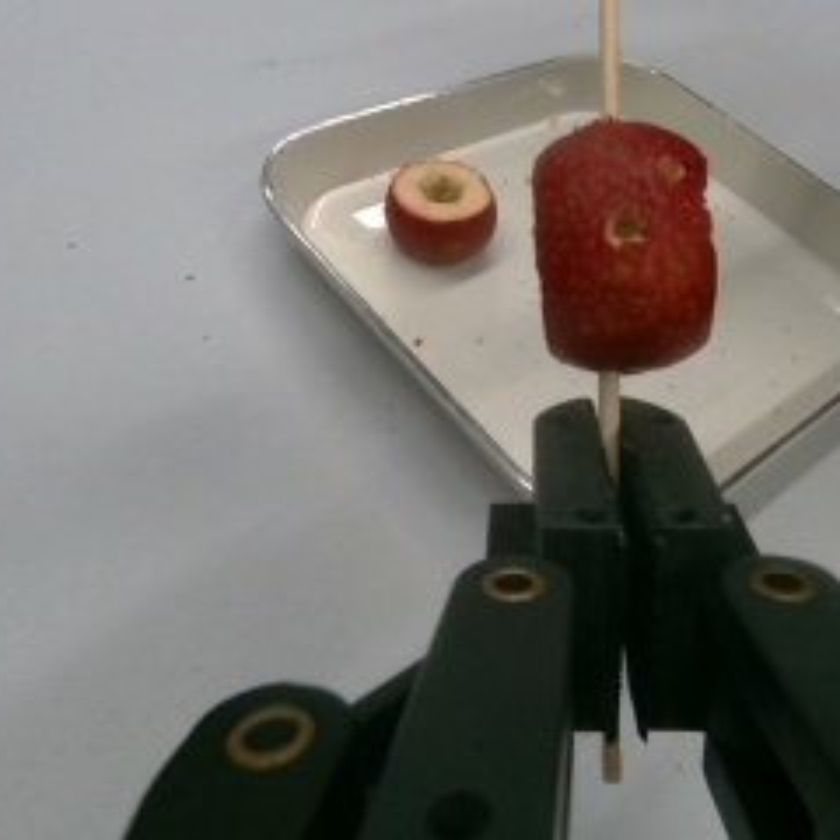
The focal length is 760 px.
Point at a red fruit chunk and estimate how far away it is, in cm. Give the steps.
Location: (624, 250)
Edges: (618, 119), (632, 371)
Size in pixels = √((632 - 618)² + (371 - 119)²) = 252 px
True size ≈ 2.8 cm
Depth = focal length × true size / size in pixels = 760 × 2.8 / 252 = 8.4 cm
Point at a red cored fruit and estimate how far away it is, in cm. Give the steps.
Location: (439, 197)
Edges: (386, 213), (495, 213)
Size in pixels = 495 - 386 = 109 px
True size ≈ 2.8 cm
Depth = focal length × true size / size in pixels = 760 × 2.8 / 109 = 19.5 cm
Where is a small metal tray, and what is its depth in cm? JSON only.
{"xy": [831, 292], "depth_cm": 22.9}
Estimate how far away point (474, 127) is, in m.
0.244
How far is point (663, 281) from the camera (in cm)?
8.2
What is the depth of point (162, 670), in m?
0.136
